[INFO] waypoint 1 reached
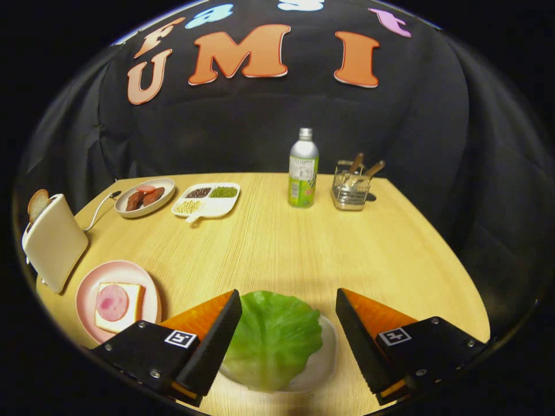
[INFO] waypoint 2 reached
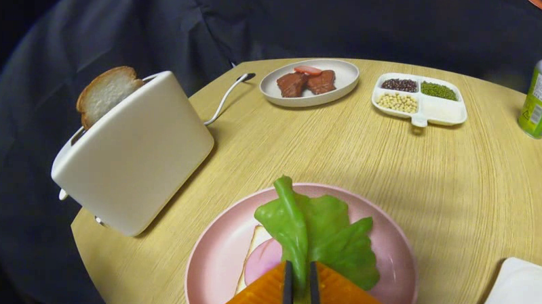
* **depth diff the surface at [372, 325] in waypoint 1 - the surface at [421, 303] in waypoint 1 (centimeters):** -11.7
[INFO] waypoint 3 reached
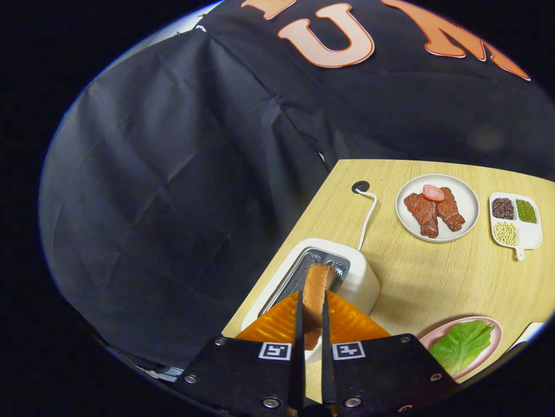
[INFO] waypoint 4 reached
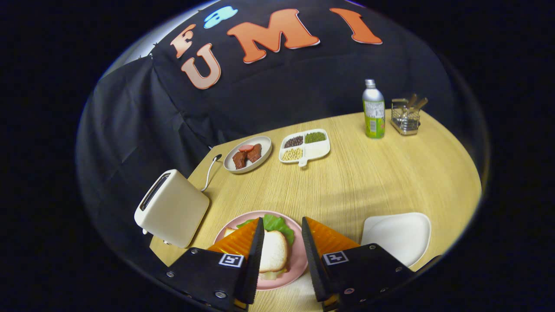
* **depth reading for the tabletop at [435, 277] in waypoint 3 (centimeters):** 23.5
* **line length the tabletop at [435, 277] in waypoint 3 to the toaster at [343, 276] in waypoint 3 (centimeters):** 21.6
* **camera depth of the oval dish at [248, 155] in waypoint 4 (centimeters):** 50.7
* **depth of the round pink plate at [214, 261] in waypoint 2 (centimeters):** 19.0
